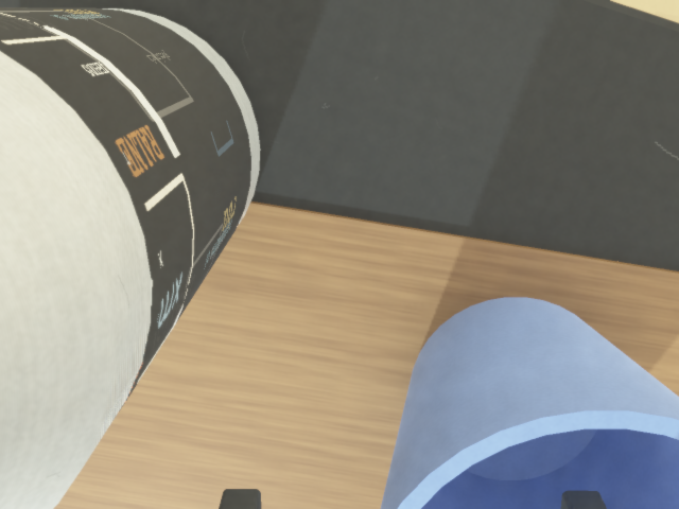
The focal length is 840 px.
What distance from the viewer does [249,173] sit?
18.6 centimetres

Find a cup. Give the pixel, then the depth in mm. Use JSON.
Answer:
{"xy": [555, 387], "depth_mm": 138}

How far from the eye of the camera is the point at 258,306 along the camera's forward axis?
8.39 inches

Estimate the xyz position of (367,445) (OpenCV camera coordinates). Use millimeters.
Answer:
(7, 51, 223)

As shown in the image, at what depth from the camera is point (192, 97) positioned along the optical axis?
150 mm

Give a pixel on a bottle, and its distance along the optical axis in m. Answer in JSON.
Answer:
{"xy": [52, 232], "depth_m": 0.083}

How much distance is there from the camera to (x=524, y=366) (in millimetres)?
152

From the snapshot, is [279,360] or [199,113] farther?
[279,360]

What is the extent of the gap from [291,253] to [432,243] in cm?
3.5

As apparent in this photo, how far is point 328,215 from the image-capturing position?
206mm

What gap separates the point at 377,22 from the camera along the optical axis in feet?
0.637

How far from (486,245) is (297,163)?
0.050m

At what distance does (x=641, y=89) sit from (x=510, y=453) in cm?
9.7

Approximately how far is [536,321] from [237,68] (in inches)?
3.57

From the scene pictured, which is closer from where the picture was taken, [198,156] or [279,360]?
[198,156]

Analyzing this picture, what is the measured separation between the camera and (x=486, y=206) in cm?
20.5

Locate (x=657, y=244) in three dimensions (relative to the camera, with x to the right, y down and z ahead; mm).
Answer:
(79, -2, 206)

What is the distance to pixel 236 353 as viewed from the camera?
21.7 cm
